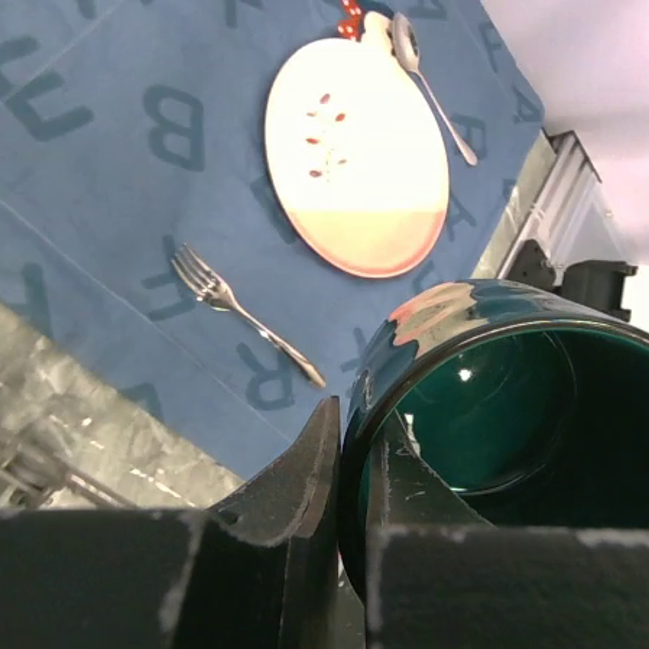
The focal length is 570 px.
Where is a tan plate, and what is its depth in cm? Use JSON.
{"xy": [354, 143], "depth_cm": 50.5}
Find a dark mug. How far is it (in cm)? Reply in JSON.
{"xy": [557, 415], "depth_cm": 18.6}
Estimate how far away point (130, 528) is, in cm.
3.4
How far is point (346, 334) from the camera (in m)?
0.50
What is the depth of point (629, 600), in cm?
3.1
